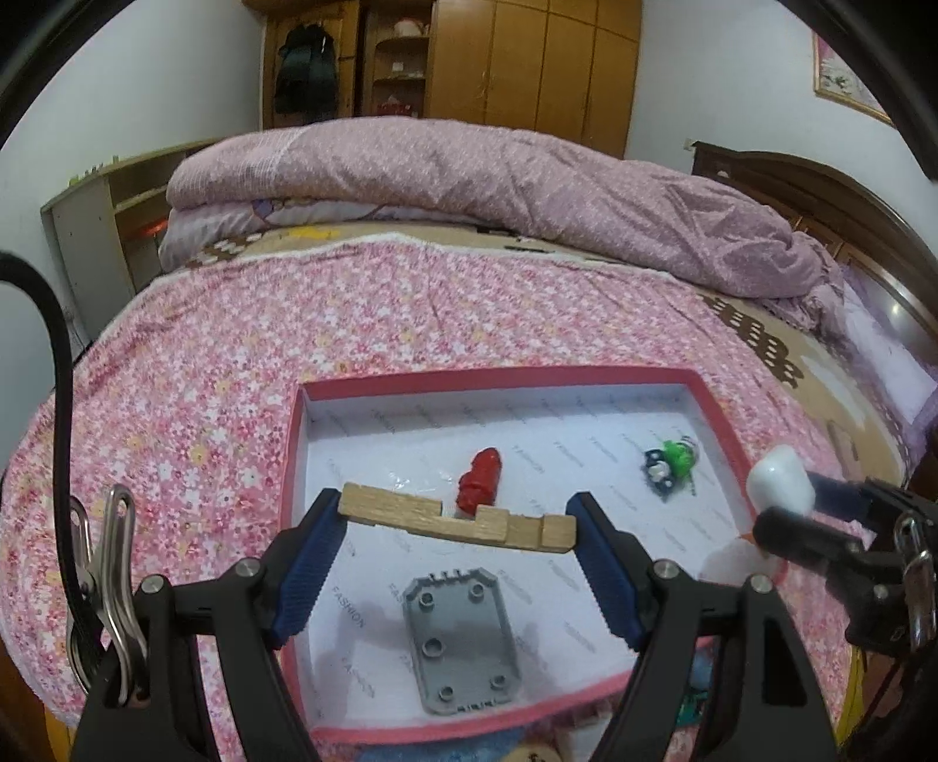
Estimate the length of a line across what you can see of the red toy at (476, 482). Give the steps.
True span ≈ 2.0 cm
Edge pixels: (459, 479), (497, 486)
Apparent span = √((497 - 459)² + (486 - 479)²) = 39 px
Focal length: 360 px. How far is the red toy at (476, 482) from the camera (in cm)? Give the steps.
Distance from the camera = focal length · true span / apparent span = 360 · 2.0 / 39 = 18.5 cm
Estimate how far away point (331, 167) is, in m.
0.514
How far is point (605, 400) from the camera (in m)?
0.241
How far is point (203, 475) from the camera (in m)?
0.170
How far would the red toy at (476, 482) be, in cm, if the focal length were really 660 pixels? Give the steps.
Distance from the camera = focal length · true span / apparent span = 660 · 2.0 / 39 = 33.8 cm
